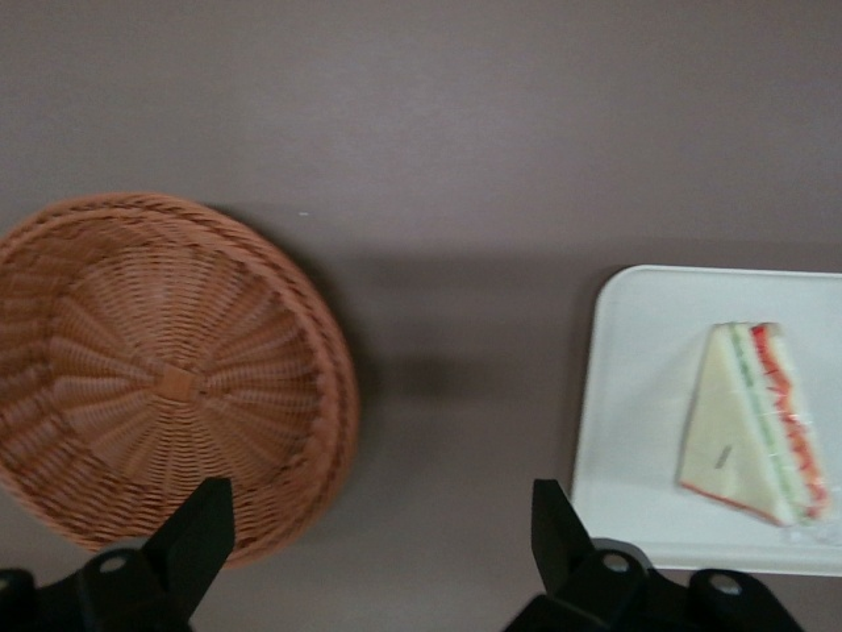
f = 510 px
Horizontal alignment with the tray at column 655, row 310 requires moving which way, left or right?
right

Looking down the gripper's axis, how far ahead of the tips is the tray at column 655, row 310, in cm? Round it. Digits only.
24

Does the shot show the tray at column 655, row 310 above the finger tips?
yes

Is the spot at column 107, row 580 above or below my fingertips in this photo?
below

